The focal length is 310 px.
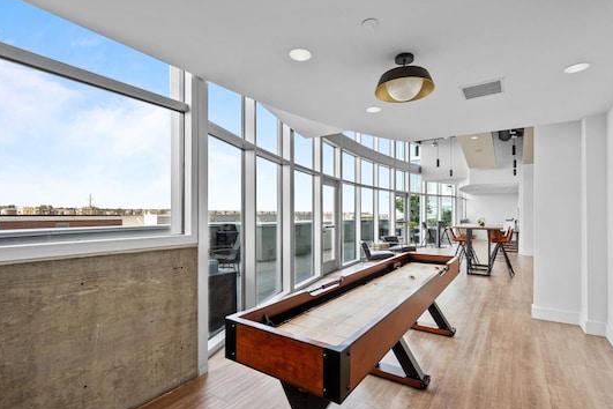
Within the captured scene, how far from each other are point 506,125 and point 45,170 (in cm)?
444

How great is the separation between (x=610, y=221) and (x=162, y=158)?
4492mm

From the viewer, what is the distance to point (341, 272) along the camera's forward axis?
707 cm

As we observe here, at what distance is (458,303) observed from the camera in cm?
448

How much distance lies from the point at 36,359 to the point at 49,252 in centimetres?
60

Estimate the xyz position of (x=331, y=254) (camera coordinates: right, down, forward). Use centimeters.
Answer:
(61, 117, 705)

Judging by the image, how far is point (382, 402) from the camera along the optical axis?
218 centimetres

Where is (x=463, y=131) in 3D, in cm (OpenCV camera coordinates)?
(205, -95, 393)

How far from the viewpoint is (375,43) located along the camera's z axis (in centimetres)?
202

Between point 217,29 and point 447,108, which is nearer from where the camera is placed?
point 217,29

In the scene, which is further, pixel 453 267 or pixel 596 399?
pixel 453 267

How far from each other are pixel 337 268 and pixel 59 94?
5.93m

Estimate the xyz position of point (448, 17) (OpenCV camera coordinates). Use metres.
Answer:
(0.80, -1.04, 1.73)

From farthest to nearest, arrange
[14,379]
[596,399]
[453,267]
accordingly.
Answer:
1. [453,267]
2. [596,399]
3. [14,379]

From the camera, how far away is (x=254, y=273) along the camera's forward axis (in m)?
4.09

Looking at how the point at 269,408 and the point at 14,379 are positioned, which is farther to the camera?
the point at 269,408

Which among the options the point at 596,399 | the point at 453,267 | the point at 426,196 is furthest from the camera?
the point at 426,196

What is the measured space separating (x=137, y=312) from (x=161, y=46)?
5.95 ft

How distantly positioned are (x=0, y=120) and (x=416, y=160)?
1214 centimetres

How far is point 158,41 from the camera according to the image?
207cm

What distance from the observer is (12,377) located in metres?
1.73

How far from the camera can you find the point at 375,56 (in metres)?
2.19

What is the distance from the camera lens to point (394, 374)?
2.45 metres
